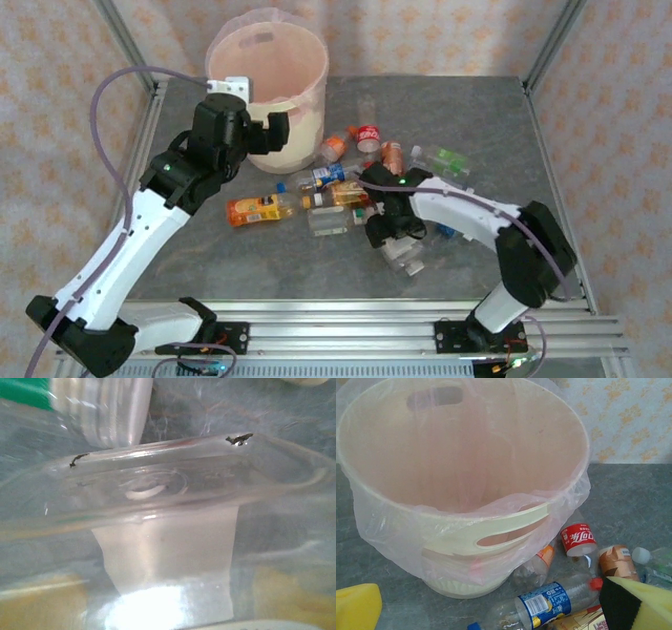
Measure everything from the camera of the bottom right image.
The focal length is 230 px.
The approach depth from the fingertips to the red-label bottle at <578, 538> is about 31 cm.
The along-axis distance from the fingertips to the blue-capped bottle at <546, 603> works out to 19 cm.
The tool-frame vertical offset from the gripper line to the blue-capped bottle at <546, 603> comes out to 23 cm down.
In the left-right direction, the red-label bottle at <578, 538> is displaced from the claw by 18 cm to the right.
